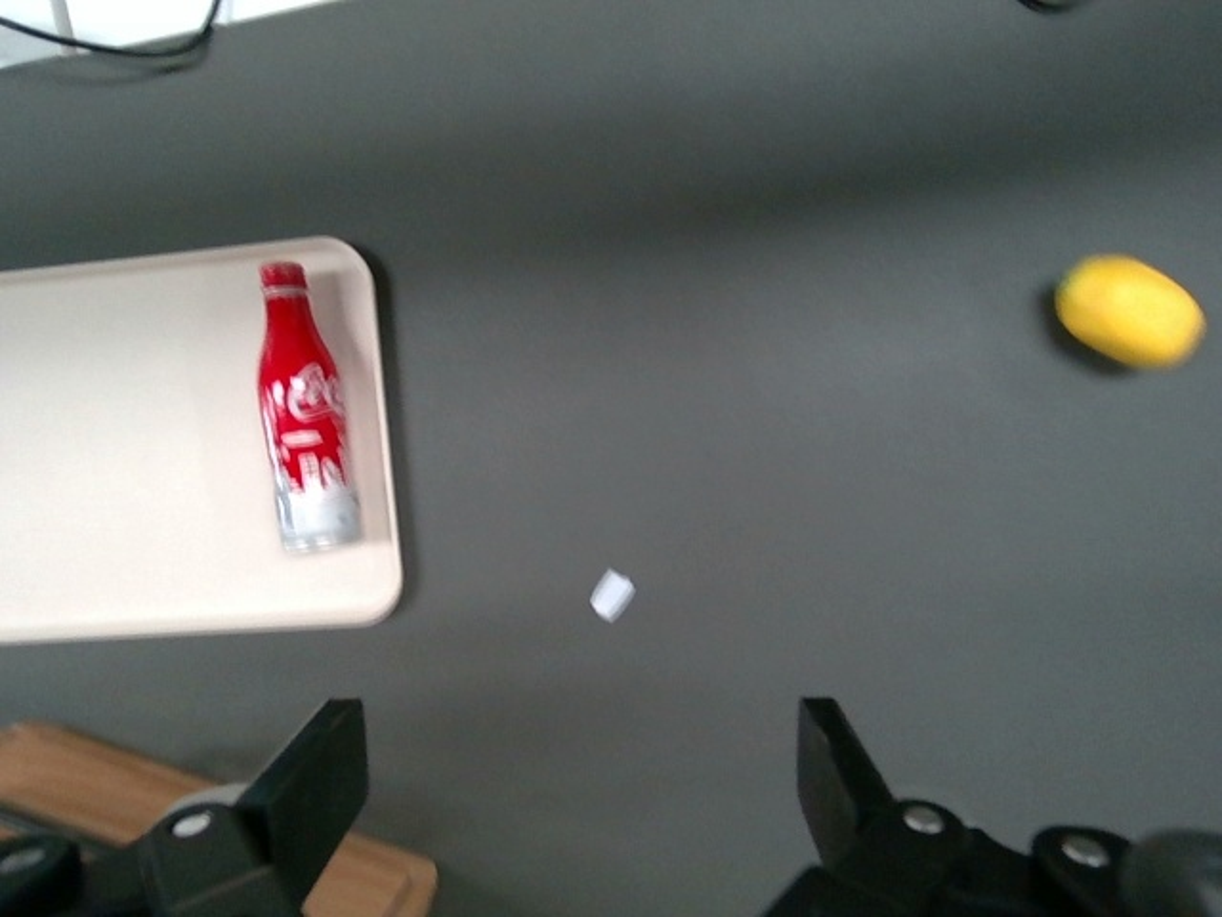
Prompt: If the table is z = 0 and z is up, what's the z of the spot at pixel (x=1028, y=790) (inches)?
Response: approx. 0.0 inches

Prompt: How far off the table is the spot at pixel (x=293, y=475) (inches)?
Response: approx. 1.7 inches

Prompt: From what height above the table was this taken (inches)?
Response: approx. 19.7 inches

